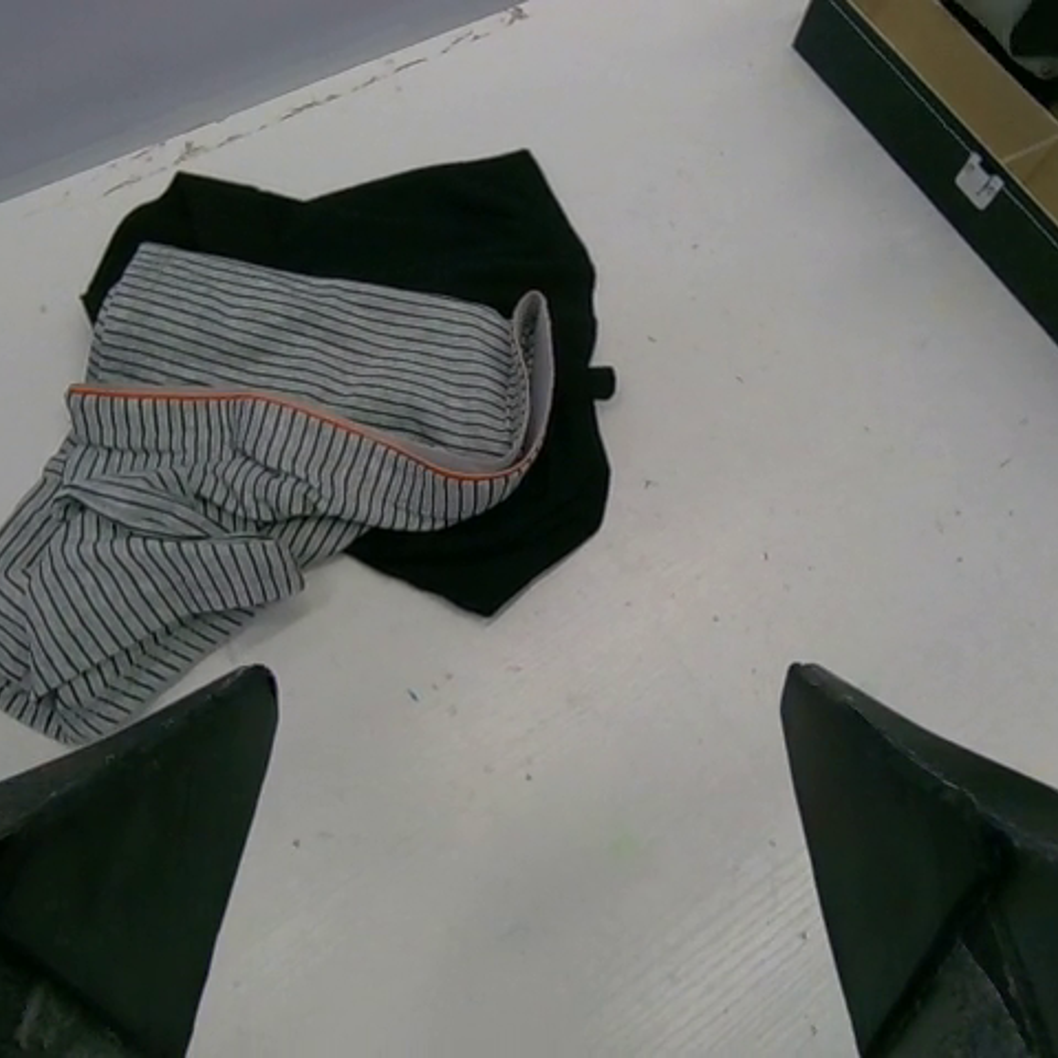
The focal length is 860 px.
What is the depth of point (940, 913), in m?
0.088
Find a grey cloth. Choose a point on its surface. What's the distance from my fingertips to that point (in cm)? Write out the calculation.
Where the fingertips would meet: at (530, 678), depth ~ 14.8 cm
Grey cloth: at (267, 417), depth ~ 39.0 cm
Forward = object depth - fingertip depth = 39.0 - 14.8 = 24.2 cm
Right of the fingertips ~ -13.3 cm
Down from the fingertips ~ -7.8 cm
Straight-line distance = sqrt(forward**2 + right**2 + down**2) = sqrt(24.2**2 + (-13.3)**2 + (-7.8)**2) = 28.7 cm
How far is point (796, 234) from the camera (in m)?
0.523
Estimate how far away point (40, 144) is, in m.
0.467
